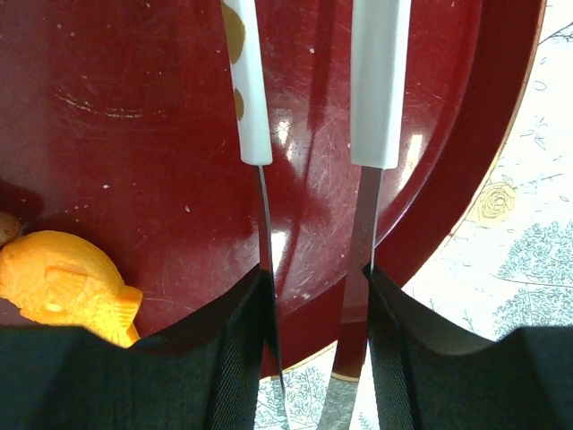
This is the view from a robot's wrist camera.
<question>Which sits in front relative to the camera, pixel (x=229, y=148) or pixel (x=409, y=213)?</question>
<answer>pixel (x=229, y=148)</answer>
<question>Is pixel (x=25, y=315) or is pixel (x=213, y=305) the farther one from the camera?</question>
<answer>pixel (x=25, y=315)</answer>
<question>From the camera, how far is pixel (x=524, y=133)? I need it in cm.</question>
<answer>18.2</answer>
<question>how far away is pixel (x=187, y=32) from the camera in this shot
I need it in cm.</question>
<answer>13.7</answer>
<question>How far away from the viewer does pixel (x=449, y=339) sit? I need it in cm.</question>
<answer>7.2</answer>
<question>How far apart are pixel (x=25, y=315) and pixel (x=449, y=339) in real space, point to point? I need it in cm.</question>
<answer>14.9</answer>
